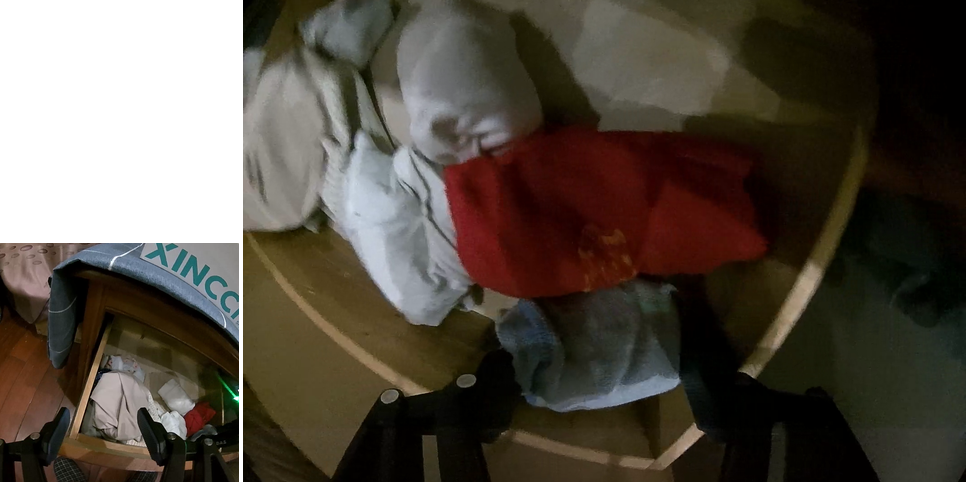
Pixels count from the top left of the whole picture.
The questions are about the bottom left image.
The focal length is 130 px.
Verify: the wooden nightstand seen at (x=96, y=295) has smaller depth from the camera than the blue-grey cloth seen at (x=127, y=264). no
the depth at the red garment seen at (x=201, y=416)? 26.5 cm
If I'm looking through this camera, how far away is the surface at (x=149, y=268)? 9.9 cm
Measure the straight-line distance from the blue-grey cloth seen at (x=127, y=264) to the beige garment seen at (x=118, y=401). 17.7 cm
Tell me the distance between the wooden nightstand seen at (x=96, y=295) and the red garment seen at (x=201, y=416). 33.7 cm
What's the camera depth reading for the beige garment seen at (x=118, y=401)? 19.7 cm
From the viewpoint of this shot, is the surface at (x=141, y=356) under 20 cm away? no
